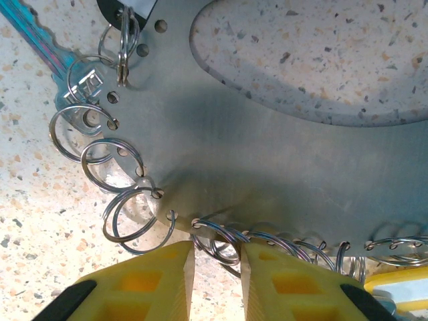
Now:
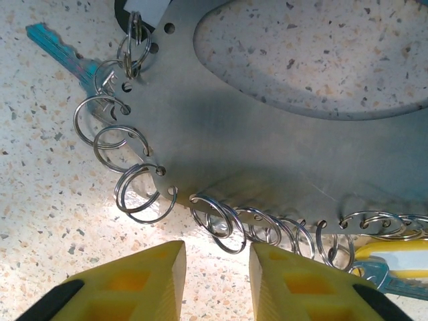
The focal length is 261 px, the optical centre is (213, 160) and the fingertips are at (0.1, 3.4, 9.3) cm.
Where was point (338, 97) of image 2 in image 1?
[334, 105]
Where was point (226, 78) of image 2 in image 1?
[208, 64]
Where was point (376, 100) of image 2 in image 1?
[376, 113]
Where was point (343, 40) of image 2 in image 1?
[348, 38]
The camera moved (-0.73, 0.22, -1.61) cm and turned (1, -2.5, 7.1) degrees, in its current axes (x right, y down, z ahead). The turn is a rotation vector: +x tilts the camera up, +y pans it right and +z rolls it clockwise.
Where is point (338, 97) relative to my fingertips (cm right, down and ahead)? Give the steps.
Same point in image 1: (334, 105)
Lens distortion: small
With the camera's turn undone = (334, 105) rotated by (-1, 2.5, -7.1) degrees = (340, 93)
Shift in y = 93 - 97 = -4 px, too small to triangulate
Depth ~ 10.9 cm
Right of the camera = (x - centre x) * depth / focal length = (338 - 213) * 10.9 / 261 = 5.2 cm
Down from the camera = (y - centre y) * depth / focal length = (97 - 160) * 10.9 / 261 = -2.6 cm
Offset = (right, down, depth) - fingertips = (5.2, -2.6, 10.9) - (0.1, 3.4, 9.3) = (5.1, -6.0, 1.6) cm
Between the fingers? no
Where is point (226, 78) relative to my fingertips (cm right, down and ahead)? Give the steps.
Same point in image 1: (208, 64)
Lens distortion: small
With the camera's turn undone = (208, 64) rotated by (-1, 2.5, -7.1) degrees = (208, 70)
Shift in x = 208 - 226 = -18 px
Pixels from centre = 208 - 213 = -5 px
Depth = (focal length * move right - pixels from centre * move ahead) / shift = (261 * (-0.73) - (-5) * (-1.61)) / (-18) = (-190.53 - 8.05) / (-18) = -198.58 / (-18) = 11.0 cm
Right of the camera = (x - centre x) * depth / focal length = (226 - 213) * 11.0 / 261 = 0.5 cm
Down from the camera = (y - centre y) * depth / focal length = (78 - 160) * 11.0 / 261 = -3.5 cm
Offset = (right, down, depth) - fingertips = (0.5, -3.5, 11.0) - (0.1, 3.4, 9.3) = (0.4, -6.9, 1.7) cm
Between the fingers? no
